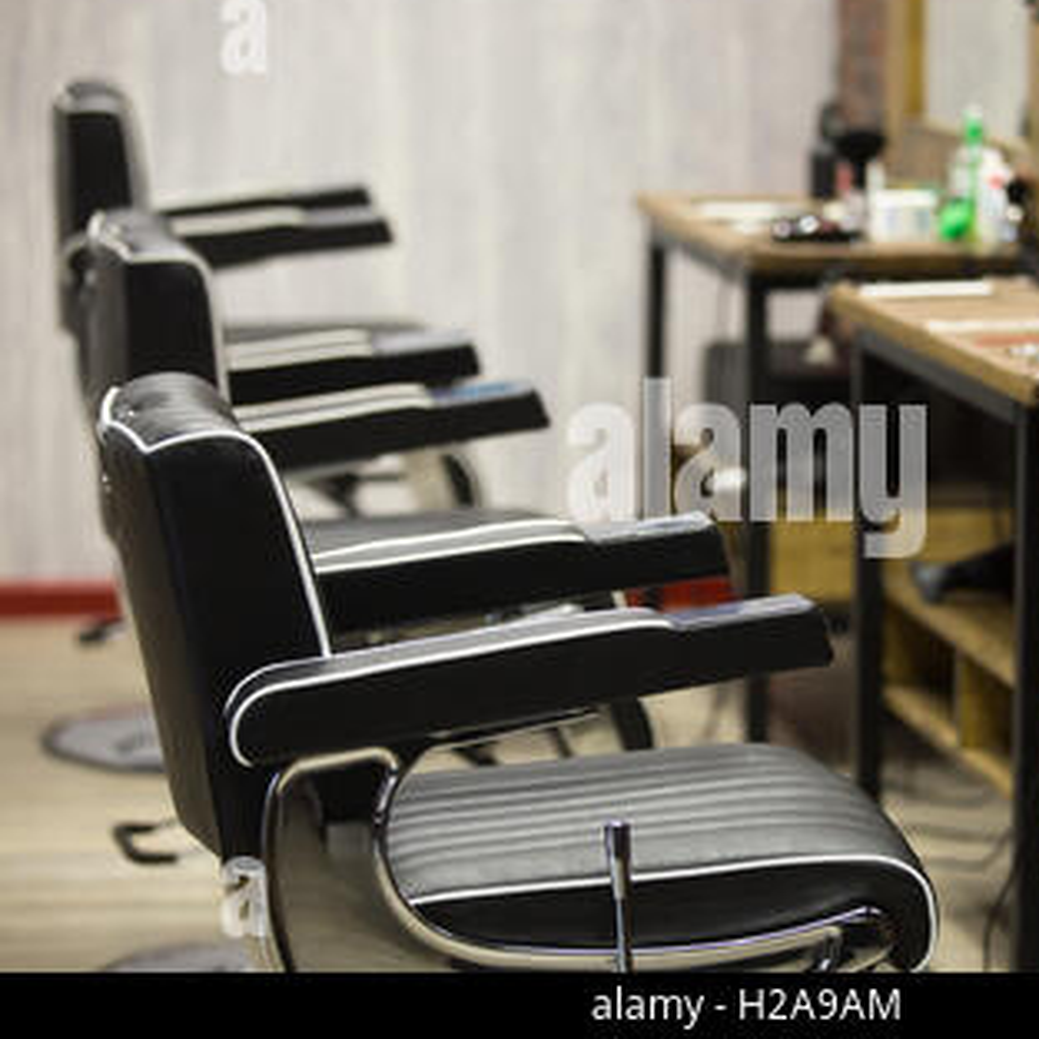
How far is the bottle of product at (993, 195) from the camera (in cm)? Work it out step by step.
Edges: (990, 144), (994, 246)
Actual size ≈ 18.0 cm
Size in the image = √((994 - 990)² + (246 - 144)²) = 102 px
Focal length ≈ 2740 px
Depth = focal length × actual size / size in the image = 2740 × 18.0 / 102 = 483.5 cm
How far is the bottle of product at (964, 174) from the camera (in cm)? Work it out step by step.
Edges: (971, 106), (959, 241)
Actual size ≈ 24.1 cm
Size in the image = √((971 - 959)² + (241 - 106)²) = 136 px
Depth = focal length × actual size / size in the image = 2740 × 24.1 / 136 = 485.5 cm
